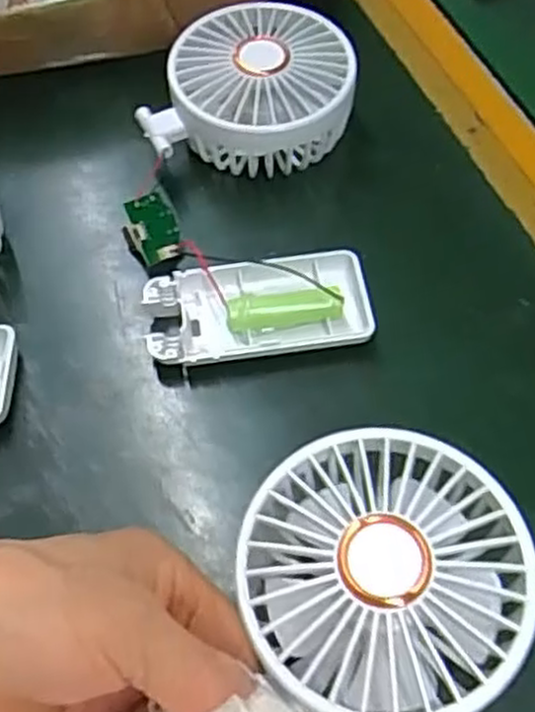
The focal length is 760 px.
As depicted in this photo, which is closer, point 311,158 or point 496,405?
point 496,405

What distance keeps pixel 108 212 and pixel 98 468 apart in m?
0.13

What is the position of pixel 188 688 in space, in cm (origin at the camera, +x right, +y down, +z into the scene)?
(-2.1, 8.6, 20.1)

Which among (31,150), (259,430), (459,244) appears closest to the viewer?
(259,430)

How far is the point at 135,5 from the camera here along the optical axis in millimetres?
376

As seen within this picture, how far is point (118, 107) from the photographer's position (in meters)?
0.41

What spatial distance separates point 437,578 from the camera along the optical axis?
221mm

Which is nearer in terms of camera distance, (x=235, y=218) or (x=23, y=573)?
(x=23, y=573)

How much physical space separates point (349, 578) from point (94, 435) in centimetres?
13.0

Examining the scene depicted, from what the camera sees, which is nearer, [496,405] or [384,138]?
[496,405]

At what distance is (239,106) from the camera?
0.35 m

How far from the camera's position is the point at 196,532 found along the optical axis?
0.29 meters

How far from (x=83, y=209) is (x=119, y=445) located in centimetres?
12.7

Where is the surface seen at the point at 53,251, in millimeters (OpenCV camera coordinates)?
(-100, -49, 354)

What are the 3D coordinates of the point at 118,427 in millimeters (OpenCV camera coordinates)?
(-60, 29, 309)

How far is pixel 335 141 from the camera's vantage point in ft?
1.25

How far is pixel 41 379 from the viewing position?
1.054 ft

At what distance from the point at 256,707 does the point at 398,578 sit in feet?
0.17

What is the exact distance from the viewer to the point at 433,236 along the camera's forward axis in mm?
356

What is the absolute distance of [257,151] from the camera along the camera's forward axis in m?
0.35

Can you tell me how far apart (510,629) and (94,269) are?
23.0 centimetres

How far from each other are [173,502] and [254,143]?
16.4 centimetres

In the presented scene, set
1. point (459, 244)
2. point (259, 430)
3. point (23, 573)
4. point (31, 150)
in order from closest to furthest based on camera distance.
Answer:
point (23, 573)
point (259, 430)
point (459, 244)
point (31, 150)
